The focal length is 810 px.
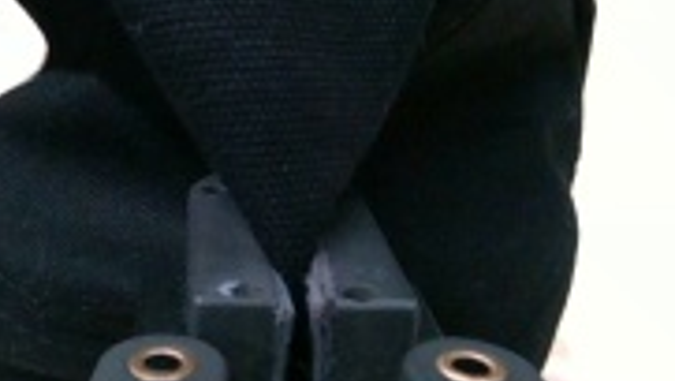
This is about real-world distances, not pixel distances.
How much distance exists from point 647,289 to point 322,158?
9.77 inches

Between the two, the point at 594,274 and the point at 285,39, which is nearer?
the point at 285,39

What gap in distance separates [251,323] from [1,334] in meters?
0.06

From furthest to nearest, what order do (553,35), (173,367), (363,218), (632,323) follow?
(632,323)
(553,35)
(363,218)
(173,367)

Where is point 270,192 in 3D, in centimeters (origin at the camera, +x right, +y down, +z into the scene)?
(-0.7, 0.0, 8.5)

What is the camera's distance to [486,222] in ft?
0.40

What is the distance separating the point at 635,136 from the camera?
39.0 centimetres

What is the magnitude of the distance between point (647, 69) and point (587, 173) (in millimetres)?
105

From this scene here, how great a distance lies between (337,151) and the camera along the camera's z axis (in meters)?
0.09

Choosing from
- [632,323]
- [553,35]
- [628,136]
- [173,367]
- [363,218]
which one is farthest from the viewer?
[628,136]

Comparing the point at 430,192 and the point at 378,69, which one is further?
the point at 430,192

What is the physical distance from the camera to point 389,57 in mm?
87

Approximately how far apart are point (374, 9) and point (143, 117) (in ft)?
0.12

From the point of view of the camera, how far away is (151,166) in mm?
108

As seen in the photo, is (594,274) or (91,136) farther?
(594,274)

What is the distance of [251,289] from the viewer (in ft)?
0.26

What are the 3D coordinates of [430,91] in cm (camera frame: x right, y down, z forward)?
(1.2, -1.3, 11.2)

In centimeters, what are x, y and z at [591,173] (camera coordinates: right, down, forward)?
(10.4, -0.7, 36.8)

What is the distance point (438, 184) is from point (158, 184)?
40 millimetres

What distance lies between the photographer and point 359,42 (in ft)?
0.28

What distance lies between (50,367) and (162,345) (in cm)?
5.7

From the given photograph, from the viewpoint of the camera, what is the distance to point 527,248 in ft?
0.42

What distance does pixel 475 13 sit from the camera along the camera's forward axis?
0.10m
